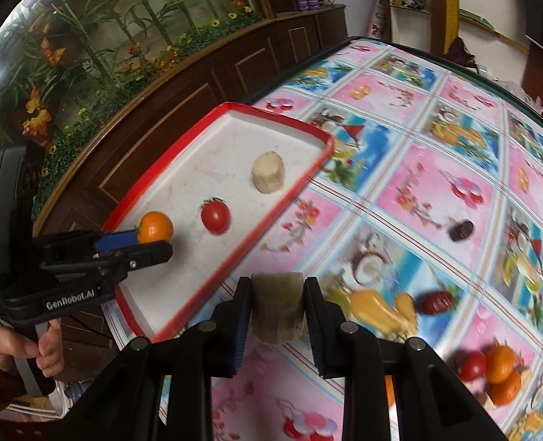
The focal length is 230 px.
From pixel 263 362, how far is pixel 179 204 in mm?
210

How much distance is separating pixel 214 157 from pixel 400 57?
1.521 ft

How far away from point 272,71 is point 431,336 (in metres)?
1.388

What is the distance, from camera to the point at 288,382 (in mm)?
152

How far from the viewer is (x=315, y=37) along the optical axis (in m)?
1.025

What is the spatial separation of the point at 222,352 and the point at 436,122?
362 millimetres

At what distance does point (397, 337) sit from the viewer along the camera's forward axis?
0.479ft

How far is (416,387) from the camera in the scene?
4.3 cm

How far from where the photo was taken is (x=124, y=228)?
286mm

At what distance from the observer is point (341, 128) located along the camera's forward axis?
274 millimetres

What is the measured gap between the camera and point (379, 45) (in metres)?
0.377

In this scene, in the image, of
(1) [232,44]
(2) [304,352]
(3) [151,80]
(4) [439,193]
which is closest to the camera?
(2) [304,352]

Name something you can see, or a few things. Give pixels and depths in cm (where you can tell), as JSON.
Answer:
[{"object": "tomato", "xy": [499, 359]}, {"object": "tray", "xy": [219, 161], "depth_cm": 29.3}]

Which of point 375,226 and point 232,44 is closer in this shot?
point 375,226

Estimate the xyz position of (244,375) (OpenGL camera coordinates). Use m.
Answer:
(-0.024, -0.133, -0.163)

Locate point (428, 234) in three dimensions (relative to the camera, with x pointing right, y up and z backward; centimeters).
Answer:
(14.8, -1.2, -17.9)

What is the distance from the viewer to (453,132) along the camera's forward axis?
0.743 feet

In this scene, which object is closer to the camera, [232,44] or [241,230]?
[241,230]
